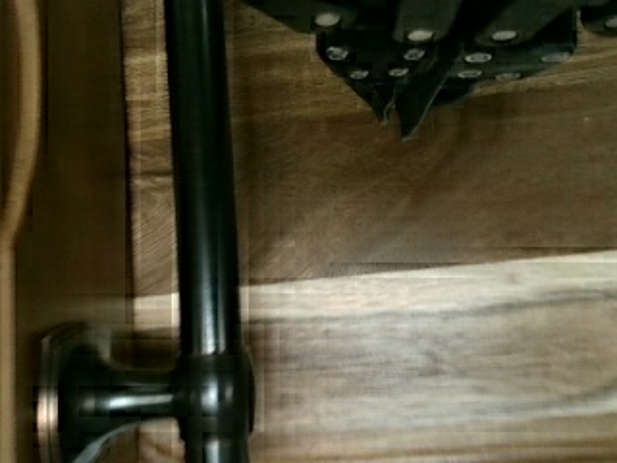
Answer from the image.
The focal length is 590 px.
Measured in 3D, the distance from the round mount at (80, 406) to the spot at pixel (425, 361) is 0.142 metres.
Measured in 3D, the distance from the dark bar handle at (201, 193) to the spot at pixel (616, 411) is 0.190 metres.
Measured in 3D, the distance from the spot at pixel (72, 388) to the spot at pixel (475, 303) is 0.164 metres.
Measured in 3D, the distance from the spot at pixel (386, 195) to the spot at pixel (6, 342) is 0.163 metres.
